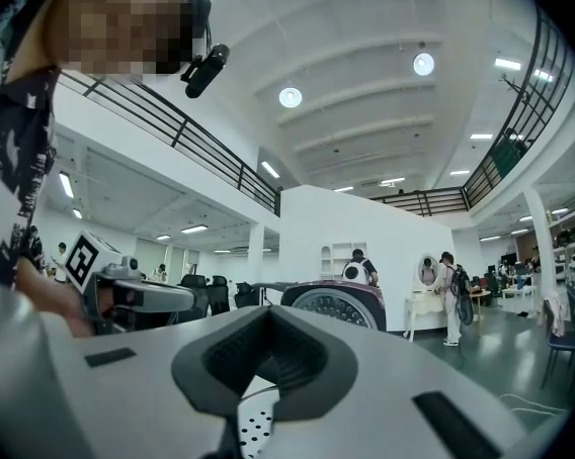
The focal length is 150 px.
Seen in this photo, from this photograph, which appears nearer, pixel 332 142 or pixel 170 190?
pixel 170 190

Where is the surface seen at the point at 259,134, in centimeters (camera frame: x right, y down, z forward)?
(-75.0, -269.7, 389.4)

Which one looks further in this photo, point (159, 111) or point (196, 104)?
point (196, 104)

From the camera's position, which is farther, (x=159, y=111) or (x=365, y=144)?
(x=365, y=144)

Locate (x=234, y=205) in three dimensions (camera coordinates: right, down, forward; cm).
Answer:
(-100.0, -45.6, 275.4)

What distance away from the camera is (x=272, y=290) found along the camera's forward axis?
2406 millimetres

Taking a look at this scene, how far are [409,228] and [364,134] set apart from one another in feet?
13.820

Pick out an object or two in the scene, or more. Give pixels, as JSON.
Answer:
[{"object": "tray", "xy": [251, 430]}]

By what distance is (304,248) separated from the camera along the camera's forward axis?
12.002 ft

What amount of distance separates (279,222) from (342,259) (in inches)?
76.02

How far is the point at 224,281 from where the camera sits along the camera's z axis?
2.316 metres

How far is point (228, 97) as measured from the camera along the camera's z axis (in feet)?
9.382

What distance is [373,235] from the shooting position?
3073 millimetres

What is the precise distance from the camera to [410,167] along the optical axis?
235.93 inches

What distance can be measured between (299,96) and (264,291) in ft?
13.922

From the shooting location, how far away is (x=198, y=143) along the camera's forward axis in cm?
231.2

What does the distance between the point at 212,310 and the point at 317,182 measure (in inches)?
295.54

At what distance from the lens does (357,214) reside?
3.336 m
